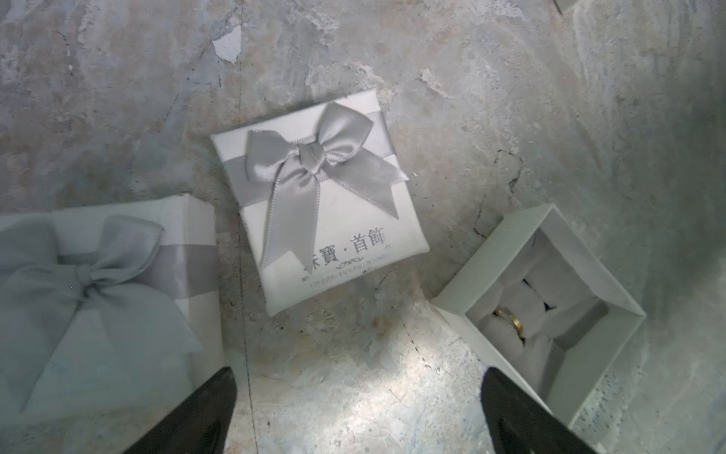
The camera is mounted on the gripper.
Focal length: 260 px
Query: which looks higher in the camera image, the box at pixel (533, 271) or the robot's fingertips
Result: the box at pixel (533, 271)
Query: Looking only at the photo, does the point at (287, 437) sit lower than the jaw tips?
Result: yes
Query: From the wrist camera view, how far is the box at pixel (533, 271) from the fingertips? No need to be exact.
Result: 11 cm
